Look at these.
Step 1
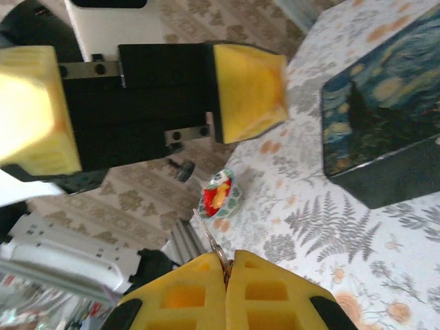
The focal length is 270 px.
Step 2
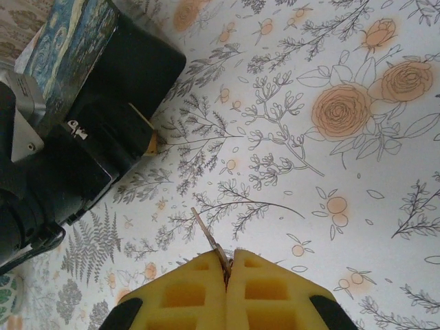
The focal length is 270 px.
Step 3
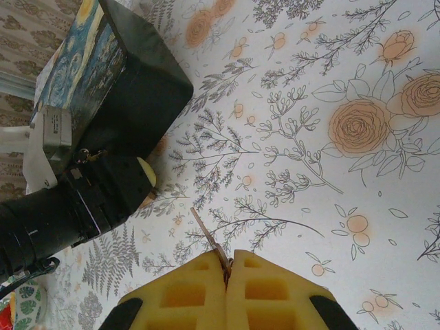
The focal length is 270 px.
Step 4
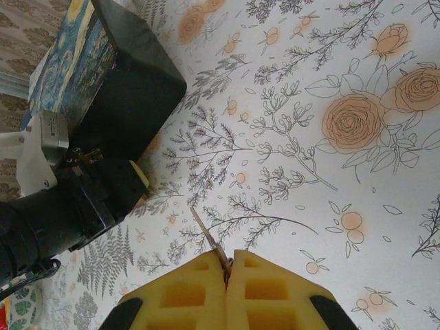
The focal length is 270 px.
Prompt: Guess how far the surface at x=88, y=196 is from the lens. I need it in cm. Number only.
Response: 22.7

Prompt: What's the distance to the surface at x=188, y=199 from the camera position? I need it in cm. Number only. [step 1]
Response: 83.0

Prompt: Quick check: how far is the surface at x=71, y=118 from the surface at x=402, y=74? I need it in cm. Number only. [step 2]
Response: 27.8

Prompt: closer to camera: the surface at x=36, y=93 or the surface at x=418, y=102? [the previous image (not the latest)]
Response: surface at x=418, y=102

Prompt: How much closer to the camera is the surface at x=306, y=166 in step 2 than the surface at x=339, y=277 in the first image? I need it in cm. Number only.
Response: 12.3

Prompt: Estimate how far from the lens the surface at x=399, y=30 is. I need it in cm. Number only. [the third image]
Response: 17.4

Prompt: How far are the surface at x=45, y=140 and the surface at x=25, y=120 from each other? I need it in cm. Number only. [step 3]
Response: 70.8

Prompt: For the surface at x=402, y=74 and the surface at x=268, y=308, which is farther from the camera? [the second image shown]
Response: surface at x=402, y=74

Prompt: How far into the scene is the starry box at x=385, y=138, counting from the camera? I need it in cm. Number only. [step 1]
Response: 26.3

